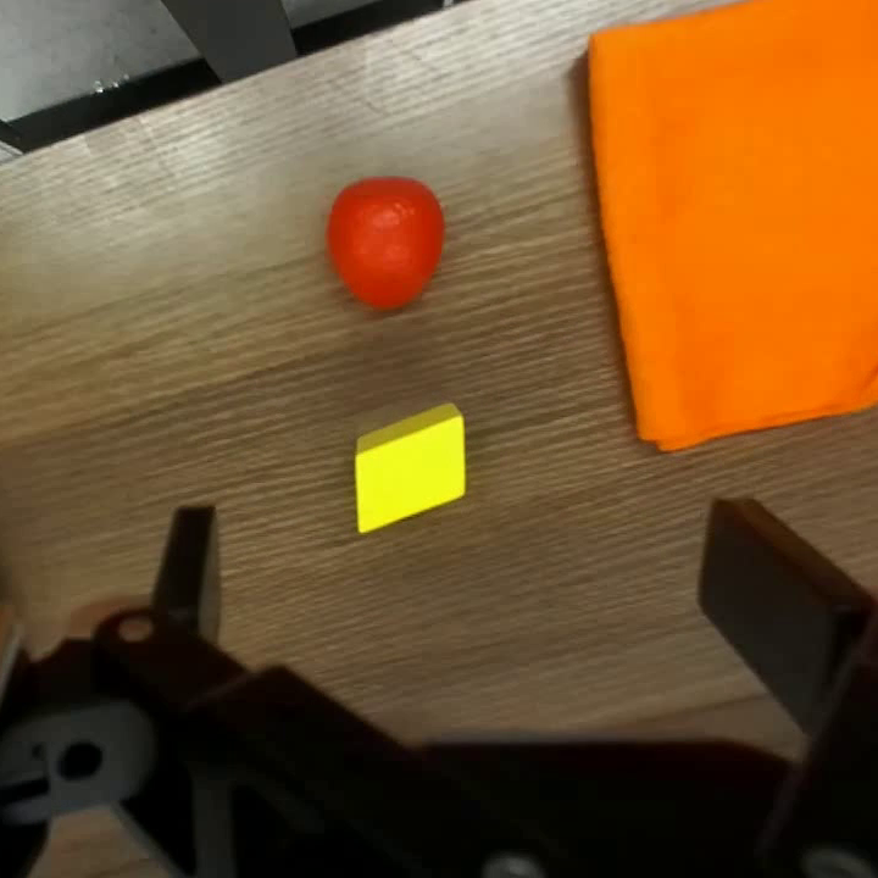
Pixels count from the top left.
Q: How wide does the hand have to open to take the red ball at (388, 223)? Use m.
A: 0.041 m
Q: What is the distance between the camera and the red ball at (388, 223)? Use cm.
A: Estimated at 31.9 cm.
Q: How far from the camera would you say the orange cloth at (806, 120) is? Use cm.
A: Its depth is about 31.2 cm.
